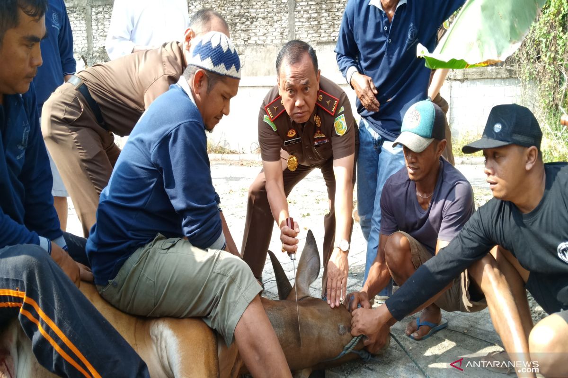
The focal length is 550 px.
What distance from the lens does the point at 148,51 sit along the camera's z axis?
4172 millimetres

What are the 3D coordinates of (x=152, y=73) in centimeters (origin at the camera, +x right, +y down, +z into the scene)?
(-97, -85, 404)

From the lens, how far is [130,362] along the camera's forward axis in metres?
2.52

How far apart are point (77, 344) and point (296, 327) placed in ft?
5.03

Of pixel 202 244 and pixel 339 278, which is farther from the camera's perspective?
pixel 339 278

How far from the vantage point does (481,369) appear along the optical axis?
137 inches

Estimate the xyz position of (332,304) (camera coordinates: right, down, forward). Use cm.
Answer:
(34, 80, 374)

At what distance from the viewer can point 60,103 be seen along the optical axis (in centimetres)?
415

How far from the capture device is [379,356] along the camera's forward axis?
378 cm

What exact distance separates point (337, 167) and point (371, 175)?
1.87ft

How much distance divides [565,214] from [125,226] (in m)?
2.34

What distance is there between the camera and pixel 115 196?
301 centimetres

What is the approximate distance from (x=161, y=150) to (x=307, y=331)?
152 centimetres

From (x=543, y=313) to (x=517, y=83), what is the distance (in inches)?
349

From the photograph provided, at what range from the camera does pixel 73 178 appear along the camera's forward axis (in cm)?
422

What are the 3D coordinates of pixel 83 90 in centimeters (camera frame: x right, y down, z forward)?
(-155, -76, 421)

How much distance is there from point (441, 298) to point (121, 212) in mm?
2306

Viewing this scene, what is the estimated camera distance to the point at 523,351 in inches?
118

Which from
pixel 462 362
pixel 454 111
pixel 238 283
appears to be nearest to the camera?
pixel 238 283

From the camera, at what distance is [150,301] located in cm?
296

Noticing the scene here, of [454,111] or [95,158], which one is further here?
[454,111]

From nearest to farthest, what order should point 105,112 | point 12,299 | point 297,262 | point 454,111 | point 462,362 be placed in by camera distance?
point 12,299 → point 462,362 → point 105,112 → point 297,262 → point 454,111

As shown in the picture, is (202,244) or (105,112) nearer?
(202,244)
